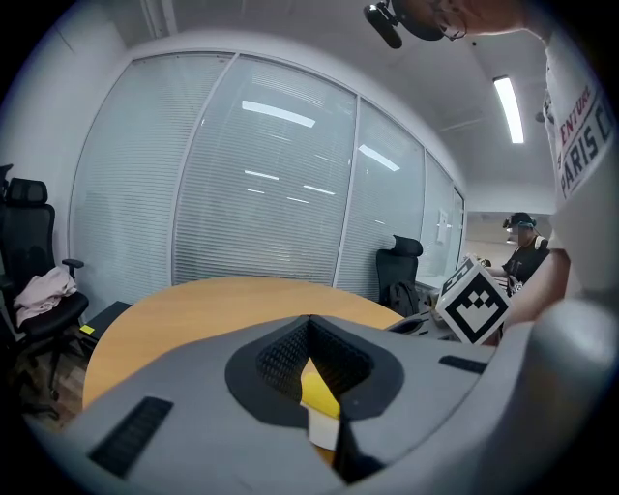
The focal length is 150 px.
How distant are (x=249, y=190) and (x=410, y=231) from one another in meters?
1.511

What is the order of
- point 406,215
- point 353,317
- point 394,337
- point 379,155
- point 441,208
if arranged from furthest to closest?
point 441,208 > point 406,215 > point 379,155 > point 353,317 > point 394,337

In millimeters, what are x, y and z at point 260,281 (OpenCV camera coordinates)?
(-261, 201, 768)

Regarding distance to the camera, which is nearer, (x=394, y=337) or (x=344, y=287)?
(x=394, y=337)

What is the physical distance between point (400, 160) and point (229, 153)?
4.849ft

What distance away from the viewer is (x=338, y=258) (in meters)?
1.036

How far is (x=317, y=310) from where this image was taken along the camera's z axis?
0.545 meters

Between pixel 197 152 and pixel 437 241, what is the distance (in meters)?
2.620

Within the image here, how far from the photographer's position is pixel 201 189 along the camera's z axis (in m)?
0.682

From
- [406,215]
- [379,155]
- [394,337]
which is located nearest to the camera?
[394,337]

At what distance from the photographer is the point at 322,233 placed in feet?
3.192

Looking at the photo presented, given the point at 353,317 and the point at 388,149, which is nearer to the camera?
the point at 353,317

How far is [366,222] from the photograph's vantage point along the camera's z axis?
1092mm

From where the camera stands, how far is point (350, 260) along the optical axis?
1.081 metres

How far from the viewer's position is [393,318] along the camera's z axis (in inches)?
20.65

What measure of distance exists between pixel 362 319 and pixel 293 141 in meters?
1.051

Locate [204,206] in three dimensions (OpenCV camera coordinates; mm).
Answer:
(-579, -218, 703)

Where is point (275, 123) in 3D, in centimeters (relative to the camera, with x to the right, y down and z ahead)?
(-21.1, -78.4, 76.2)

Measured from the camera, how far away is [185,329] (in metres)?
0.285

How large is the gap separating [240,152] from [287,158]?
0.288 metres

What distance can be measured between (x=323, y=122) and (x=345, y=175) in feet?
1.417

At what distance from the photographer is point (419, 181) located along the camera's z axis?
4.323 feet

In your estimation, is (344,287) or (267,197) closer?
(267,197)
